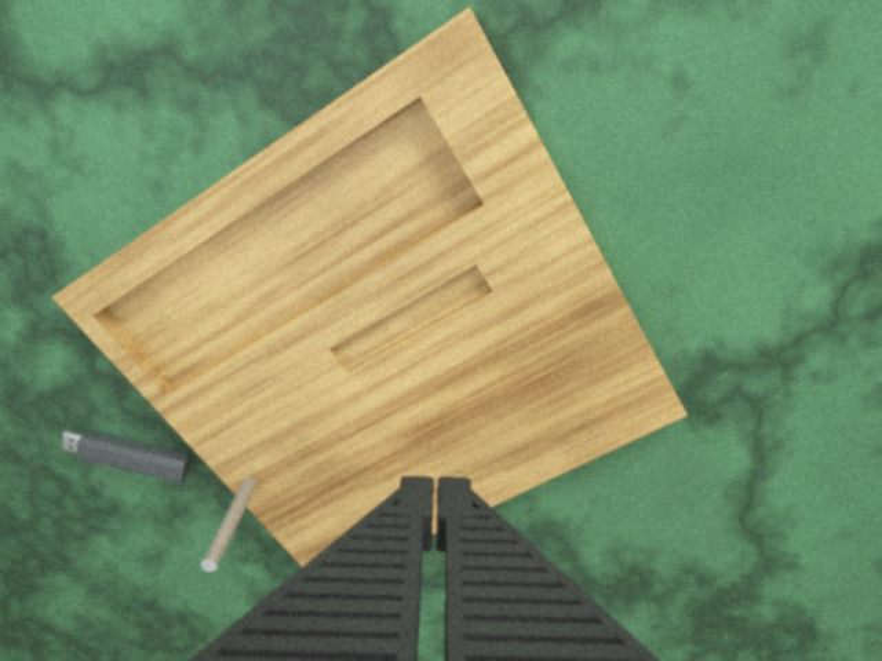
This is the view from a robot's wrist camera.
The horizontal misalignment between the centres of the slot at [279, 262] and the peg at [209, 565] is 0.089 m.
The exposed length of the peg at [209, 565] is 0.041 m.
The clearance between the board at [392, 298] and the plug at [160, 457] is 0.008 m.
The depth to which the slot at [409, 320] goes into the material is 0.004 m.
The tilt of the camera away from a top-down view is 24°.
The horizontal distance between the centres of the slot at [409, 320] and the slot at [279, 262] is 0.045 m.
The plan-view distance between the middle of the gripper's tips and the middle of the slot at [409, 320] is 0.018 m.
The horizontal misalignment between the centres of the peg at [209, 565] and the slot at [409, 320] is 0.091 m.
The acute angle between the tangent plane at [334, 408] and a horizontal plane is 0°.
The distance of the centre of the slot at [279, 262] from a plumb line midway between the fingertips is 0.062 m.
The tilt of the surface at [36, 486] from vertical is 90°.
